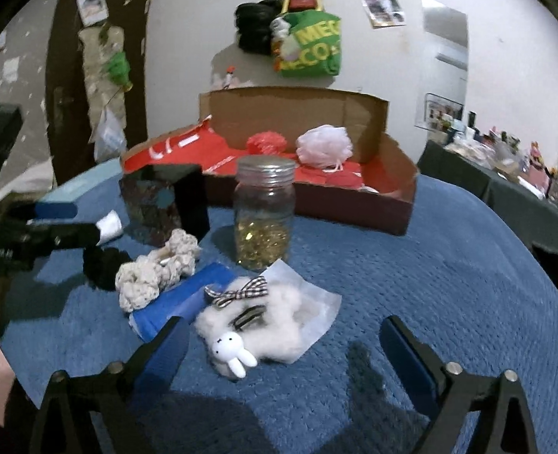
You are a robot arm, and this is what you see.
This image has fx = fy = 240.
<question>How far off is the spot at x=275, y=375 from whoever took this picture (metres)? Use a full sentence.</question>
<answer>The depth at the spot at x=275, y=375 is 0.101 meters.</answer>
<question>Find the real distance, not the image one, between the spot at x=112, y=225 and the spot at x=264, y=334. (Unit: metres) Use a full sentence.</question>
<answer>Between the spot at x=112, y=225 and the spot at x=264, y=334, the distance is 0.188 meters.</answer>
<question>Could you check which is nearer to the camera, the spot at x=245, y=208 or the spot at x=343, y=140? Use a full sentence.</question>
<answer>Looking at the spot at x=245, y=208 and the spot at x=343, y=140, the camera sits closer to the spot at x=245, y=208.</answer>
